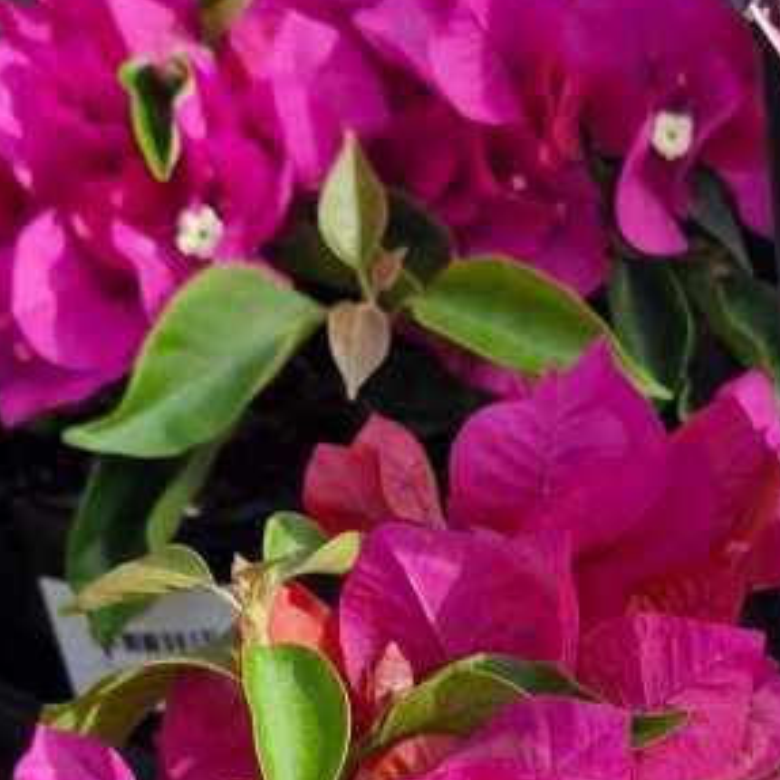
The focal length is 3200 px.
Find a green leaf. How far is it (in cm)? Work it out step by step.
Pixel: (490, 697)
Edge pixels: (390, 705), (683, 713)
Span in pixels = sqrt((683 - 390)**2 + (713 - 705)**2) = 293 px
Physical span ~ 6.8 cm
Distance from the camera = focal length * physical span / span in pixels = 3200 * 6.8 / 293 = 74.3 cm
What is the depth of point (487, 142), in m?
0.995
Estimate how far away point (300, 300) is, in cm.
96.3
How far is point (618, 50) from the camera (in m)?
0.975
